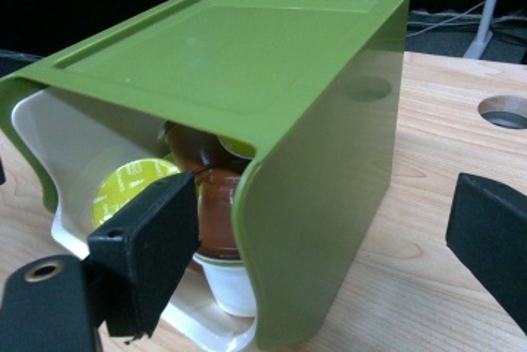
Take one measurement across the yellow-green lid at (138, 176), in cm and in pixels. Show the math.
Real size ≈ 4.5 cm
Edges: (93, 207), (163, 160)
Size in pixels = √((163 - 93)² + (207 - 160)²) = 84 px
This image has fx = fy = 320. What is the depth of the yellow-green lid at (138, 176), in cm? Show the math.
Depth = focal length · real size / size in pixels = 320 · 4.5 / 84 = 17.1 cm
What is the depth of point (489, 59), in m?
1.428
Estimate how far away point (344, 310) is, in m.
0.173
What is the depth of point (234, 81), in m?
0.110
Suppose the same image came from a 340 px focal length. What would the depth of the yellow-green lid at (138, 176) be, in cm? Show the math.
Depth = focal length · real size / size in pixels = 340 · 4.5 / 84 = 18.2 cm
